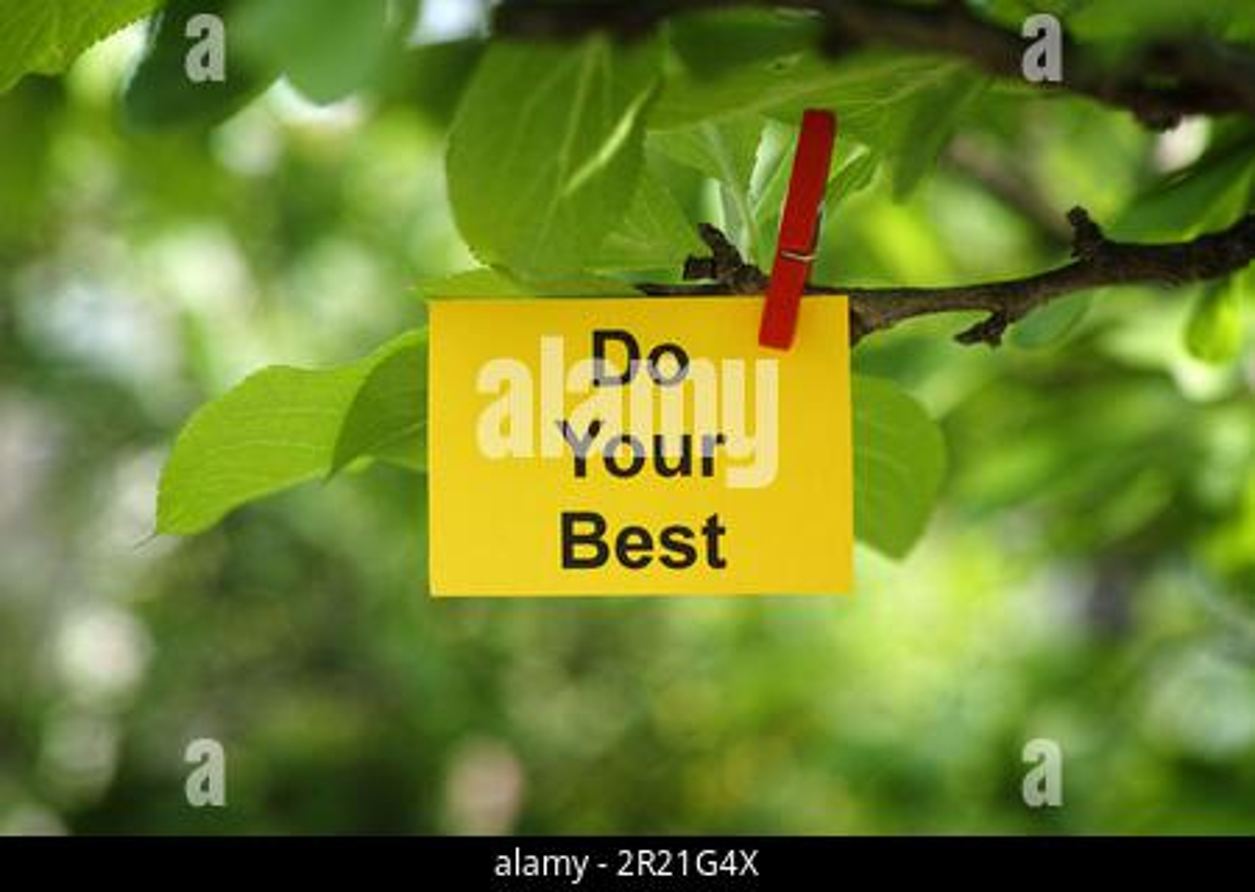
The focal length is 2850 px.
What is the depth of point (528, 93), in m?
0.37
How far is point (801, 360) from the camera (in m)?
0.44
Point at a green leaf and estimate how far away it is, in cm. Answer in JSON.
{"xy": [804, 90], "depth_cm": 39.5}
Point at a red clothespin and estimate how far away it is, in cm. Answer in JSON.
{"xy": [799, 229], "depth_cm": 43.1}
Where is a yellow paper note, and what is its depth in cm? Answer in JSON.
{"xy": [640, 450], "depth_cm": 44.3}
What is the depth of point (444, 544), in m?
0.44
